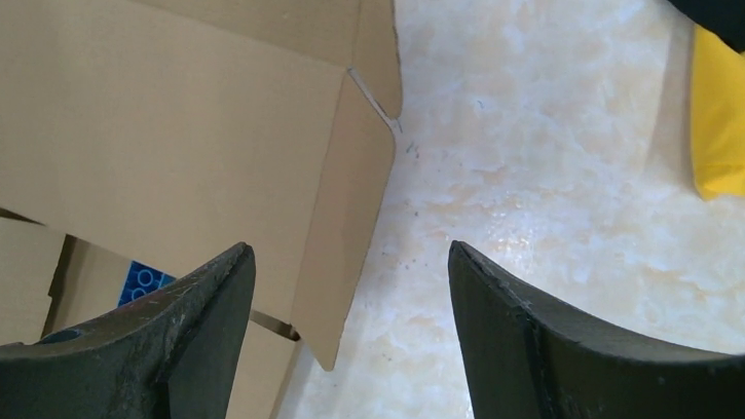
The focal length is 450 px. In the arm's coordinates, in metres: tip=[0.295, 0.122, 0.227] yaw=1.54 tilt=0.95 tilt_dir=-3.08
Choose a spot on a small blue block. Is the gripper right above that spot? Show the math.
Small blue block: pixel (146, 279)
Spot straight below the gripper: (390, 235)
Gap right in the image ≈ -0.199 m
Gap up in the image ≈ -0.038 m
Image right, in the arm's axes = (cos(yaw), sin(yaw)) = (cos(1.54), sin(1.54)) = (0.031, 1.000)
Image up, in the arm's axes = (-sin(yaw), cos(yaw)) = (-1.000, 0.031)
Move = gap right * image right + gap up * image up = -0.199 * (0.031, 1.000) + (-0.038) * (-1.000, 0.031) = (0.032, -0.200) m
Target = tip + move = (0.295, 0.122) + (0.032, -0.200) = (0.327, -0.078) m
Distance to move = sqrt(0.032^2 + (-0.200)^2) = 0.203 m
Lined up (within 0.02 m)? 0.203 >= 0.02, so no
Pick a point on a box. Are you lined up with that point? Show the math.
Box: pixel (164, 105)
Spot straight below the gripper: (390, 235)
Gap right in the image ≈ -0.124 m
Gap up in the image ≈ 0.077 m
Image right, in the arm's axes = (cos(yaw), sin(yaw)) = (cos(1.54), sin(1.54)) = (0.031, 1.000)
Image up, in the arm's axes = (-sin(yaw), cos(yaw)) = (-1.000, 0.031)
Move = gap right * image right + gap up * image up = -0.124 * (0.031, 1.000) + 0.077 * (-1.000, 0.031) = (-0.081, -0.122) m
Target = tip + move = (0.295, 0.122) + (-0.081, -0.122) = (0.214, 0.000) m
Distance to move = sqrt((-0.081)^2 + (-0.122)^2) = 0.146 m
Lined up (within 0.02 m)? 0.146 >= 0.02, so no
